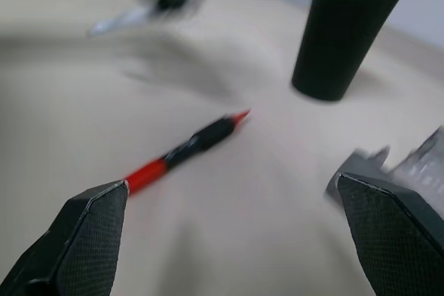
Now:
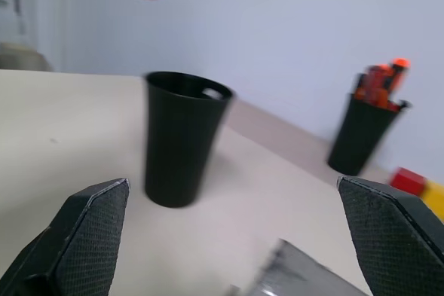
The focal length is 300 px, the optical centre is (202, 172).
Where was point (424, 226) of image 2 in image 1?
on the gripper
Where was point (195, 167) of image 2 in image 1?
[349, 61]
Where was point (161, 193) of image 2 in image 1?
[310, 86]
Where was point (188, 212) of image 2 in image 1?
[333, 108]
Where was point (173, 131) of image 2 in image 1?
[338, 19]
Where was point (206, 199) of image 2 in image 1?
[350, 101]
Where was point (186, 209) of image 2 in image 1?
[331, 105]
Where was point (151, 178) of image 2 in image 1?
[302, 71]
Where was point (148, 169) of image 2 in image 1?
[302, 62]
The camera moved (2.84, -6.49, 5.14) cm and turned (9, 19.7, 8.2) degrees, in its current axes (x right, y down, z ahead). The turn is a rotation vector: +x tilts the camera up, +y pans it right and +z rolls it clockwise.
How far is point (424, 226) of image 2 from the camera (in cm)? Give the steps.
Same point in image 1: it moves with the camera, so can't triangulate
Depth: about 6.4 cm
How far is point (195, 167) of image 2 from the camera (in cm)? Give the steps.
Same point in image 1: (349, 61)
Lens distortion: small
With the camera's turn undone = (349, 61) rotated by (-9, -19.7, -8.2) degrees = (221, 109)
Disparity in y = 109 - 167 = -58 px
Pixels from centre = 109 - 172 = -63 px
Depth = (focal length * move down - pixels from centre * move ahead) / disparity = (300 * (-6.49) - (-63) * 5.14) / (-58) = (-1947 - (-323.82)) / (-58) = -1623.18 / (-58) = 28.0 cm
